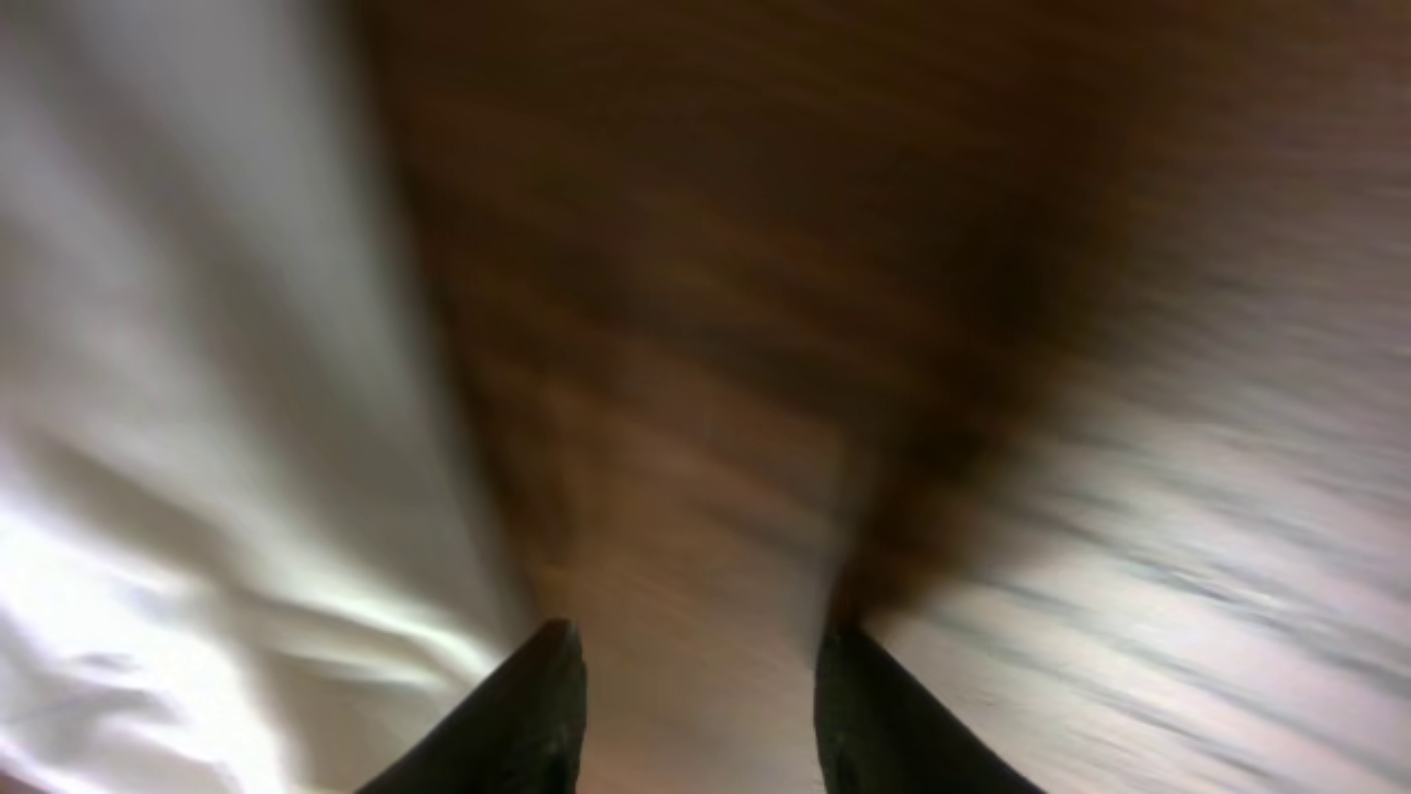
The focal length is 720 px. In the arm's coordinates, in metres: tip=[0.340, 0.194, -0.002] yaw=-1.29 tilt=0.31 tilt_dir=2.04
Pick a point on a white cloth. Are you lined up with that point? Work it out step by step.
White cloth: pixel (261, 607)
Going straight down, the gripper lands at: (718, 607)
Gap right in the picture ≈ -0.092 m
Gap up in the picture ≈ -0.028 m
Picture right, in the arm's axes = (cos(yaw), sin(yaw)) = (cos(-1.29), sin(-1.29)) = (0.277, -0.961)
Picture up, in the arm's axes = (-sin(yaw), cos(yaw)) = (0.961, 0.277)
Move = gap right × picture right + gap up × picture up = -0.092 × (0.277, -0.961) + (-0.028) × (0.961, 0.277) = (-0.052, 0.081) m
Goal = tip + move = (0.340, 0.194) + (-0.052, 0.081) = (0.288, 0.275) m
Distance to move = √((-0.052)² + 0.081²) = 0.096 m
Lined up (within 0.02 m)? 0.096 ≥ 0.02, so no
